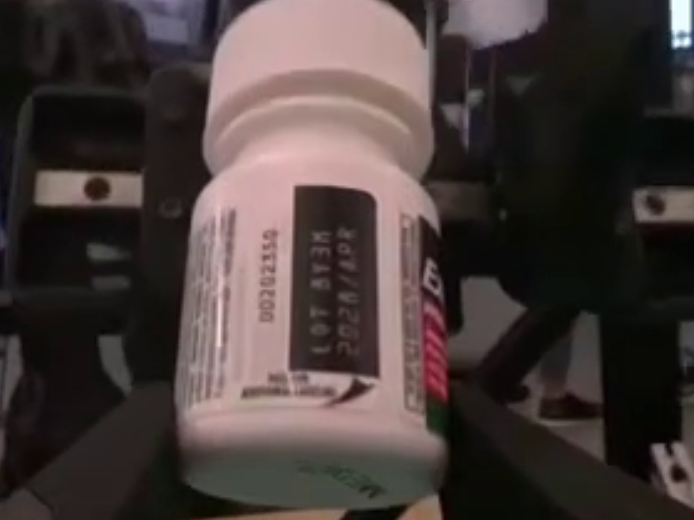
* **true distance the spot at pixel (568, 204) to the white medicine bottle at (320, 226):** 12 cm.
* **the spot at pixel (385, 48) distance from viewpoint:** 12 cm.
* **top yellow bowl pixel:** Can't see any top yellow bowl.
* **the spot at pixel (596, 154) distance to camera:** 21 cm.
